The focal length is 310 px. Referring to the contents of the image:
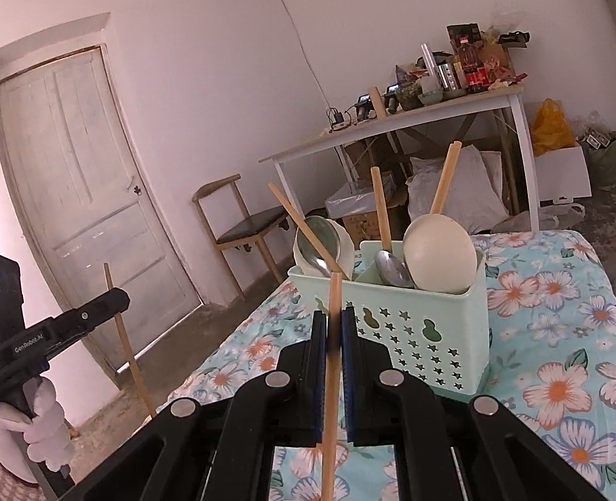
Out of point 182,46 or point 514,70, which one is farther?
point 182,46

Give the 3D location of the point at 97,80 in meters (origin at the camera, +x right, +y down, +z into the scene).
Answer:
(-1.343, -1.035, 1.355)

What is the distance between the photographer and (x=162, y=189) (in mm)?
1628

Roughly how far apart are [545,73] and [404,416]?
2229 millimetres

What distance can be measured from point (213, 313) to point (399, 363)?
1.713 metres

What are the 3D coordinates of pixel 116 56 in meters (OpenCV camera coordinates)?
(-1.208, -1.168, 1.322)

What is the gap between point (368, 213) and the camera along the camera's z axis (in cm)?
144.9

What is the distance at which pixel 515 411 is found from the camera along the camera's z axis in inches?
7.50

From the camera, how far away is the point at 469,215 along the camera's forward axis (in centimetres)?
138.9

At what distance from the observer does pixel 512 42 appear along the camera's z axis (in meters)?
1.213

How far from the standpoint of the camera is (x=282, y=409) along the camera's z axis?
0.073 metres

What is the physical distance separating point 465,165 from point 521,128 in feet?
2.107

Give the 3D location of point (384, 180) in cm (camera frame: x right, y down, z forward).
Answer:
(39.5, -36.2, 152.3)

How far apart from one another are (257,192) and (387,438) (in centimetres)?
204.5

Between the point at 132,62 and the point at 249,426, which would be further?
the point at 132,62

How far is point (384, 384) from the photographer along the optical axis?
2.91 inches

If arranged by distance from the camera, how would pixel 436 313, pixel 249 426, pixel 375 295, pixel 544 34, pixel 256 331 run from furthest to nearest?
pixel 544 34
pixel 256 331
pixel 375 295
pixel 436 313
pixel 249 426

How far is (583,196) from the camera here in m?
1.137

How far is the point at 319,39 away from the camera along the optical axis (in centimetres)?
220.5

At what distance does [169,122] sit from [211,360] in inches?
64.31

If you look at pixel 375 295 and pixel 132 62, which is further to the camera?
pixel 132 62

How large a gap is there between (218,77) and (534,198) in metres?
1.986

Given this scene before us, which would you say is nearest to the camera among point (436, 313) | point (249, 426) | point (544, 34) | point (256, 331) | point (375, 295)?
point (249, 426)
